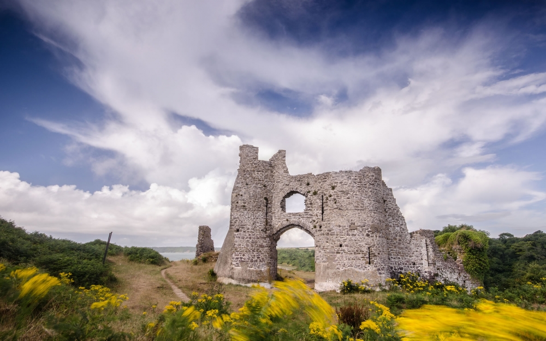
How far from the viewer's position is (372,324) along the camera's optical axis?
316 centimetres

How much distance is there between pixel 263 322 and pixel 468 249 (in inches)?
863

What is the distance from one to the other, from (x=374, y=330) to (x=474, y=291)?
1072 centimetres

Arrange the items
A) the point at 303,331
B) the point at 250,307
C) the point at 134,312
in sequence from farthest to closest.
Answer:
the point at 134,312
the point at 303,331
the point at 250,307

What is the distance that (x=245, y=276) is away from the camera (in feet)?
60.2

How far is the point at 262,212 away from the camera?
779 inches

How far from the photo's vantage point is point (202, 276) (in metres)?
19.9

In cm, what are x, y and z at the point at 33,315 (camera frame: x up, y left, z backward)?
(-185, 306, -355)

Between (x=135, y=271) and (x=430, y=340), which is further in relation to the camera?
(x=135, y=271)

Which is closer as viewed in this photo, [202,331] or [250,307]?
[250,307]

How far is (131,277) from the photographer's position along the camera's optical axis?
17.8m

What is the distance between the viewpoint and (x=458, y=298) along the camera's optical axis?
33.3 ft

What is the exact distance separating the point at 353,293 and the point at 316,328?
551 inches

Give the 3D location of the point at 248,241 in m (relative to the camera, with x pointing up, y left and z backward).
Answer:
(-4.86, 1.66, -19.05)

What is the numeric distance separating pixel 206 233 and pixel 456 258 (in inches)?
828

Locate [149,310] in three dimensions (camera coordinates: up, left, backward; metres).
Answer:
(-5.10, 4.51, -10.16)

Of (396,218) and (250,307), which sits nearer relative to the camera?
(250,307)

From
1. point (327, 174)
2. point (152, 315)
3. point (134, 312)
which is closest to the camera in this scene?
point (152, 315)

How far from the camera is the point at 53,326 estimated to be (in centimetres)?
204

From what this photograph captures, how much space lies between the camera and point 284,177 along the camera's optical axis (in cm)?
2031

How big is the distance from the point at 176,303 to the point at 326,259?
13904 mm

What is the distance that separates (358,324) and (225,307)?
3.15m

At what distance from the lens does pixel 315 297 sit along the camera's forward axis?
2.45 m
